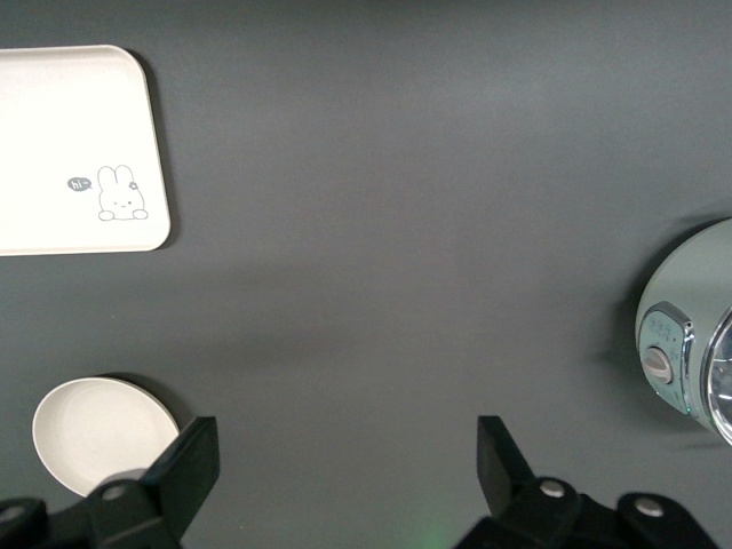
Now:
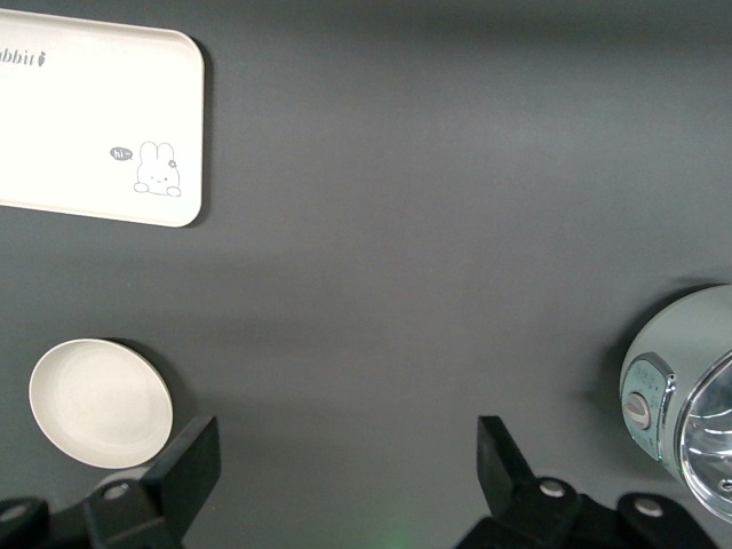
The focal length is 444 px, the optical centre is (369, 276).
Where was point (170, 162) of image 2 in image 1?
[131, 185]
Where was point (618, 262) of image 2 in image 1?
[614, 212]
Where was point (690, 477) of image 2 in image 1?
[722, 426]
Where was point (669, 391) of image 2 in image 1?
[688, 340]
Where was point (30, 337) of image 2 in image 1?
[25, 386]
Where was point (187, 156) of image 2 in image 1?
[146, 175]
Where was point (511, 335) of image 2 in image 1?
[514, 306]
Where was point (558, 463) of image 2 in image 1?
[584, 430]
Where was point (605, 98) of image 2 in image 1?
[574, 39]
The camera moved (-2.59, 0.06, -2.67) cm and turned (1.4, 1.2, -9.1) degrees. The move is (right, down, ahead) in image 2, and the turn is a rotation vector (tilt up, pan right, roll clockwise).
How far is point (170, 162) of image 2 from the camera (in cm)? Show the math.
In image 1: (131, 185)
Lens distortion: small
Corrected for the turn = (131, 185) rotated by (-1.4, -1.2, 9.1) degrees = (137, 158)
Parallax in x = 137 - 170 = -33 px
Pixels from centre = 137 - 369 = -232 px
Depth = (focal length * move right - pixels from centre * move ahead) / parallax = (444 * (-2.59) - (-232) * (-2.67)) / (-33) = (-1149.96 - 619.44) / (-33) = -1769.4 / (-33) = 53.6 cm
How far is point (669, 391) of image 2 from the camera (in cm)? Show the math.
In image 1: (688, 340)
Lens distortion: small
Corrected for the turn = (688, 340) rotated by (-1.4, -1.2, 9.1) degrees = (661, 399)
Parallax in x = 661 - 669 = -8 px, too small to triangulate
Depth by eye ~ 46.0 cm
